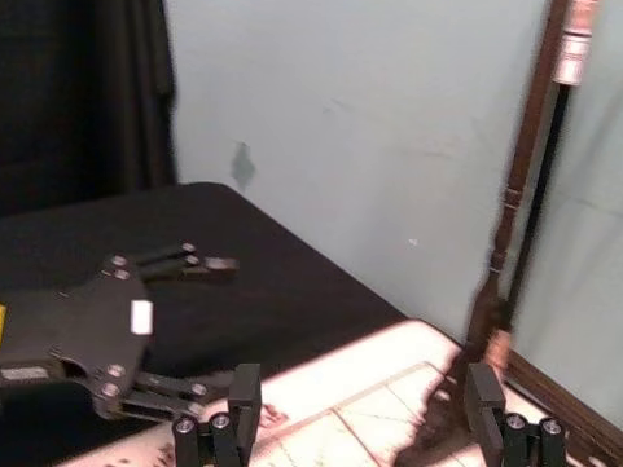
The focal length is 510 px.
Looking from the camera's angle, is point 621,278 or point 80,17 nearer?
point 621,278

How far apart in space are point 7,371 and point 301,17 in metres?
0.455

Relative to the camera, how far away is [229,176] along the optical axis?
798 mm

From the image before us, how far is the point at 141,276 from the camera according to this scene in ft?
1.067

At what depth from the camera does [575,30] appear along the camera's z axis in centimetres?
22.4

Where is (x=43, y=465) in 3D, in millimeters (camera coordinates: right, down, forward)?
(-175, 151, 345)

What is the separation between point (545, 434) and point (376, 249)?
1.353ft

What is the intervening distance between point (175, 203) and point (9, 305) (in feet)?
1.495

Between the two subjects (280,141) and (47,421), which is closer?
(47,421)

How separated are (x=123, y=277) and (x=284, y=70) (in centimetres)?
39.4

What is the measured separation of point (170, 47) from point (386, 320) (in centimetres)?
64.3

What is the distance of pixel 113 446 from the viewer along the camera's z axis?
0.358 meters

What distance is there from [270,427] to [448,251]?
21.2 centimetres

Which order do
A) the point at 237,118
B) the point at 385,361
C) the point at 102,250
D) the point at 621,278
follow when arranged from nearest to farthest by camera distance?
the point at 621,278
the point at 385,361
the point at 102,250
the point at 237,118

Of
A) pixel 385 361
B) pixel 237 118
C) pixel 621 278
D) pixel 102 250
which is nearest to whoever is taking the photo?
pixel 621 278

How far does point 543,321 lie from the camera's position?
15.27 inches

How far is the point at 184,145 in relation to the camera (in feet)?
3.037

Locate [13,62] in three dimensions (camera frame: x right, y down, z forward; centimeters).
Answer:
(-45.6, -26.3, 79.4)

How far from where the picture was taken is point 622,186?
0.316 meters

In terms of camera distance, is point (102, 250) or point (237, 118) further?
point (237, 118)

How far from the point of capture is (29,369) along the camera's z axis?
25.6 cm

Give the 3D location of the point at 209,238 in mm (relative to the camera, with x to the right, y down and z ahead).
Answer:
(-124, 6, 629)

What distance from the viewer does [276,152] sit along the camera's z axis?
0.667 m
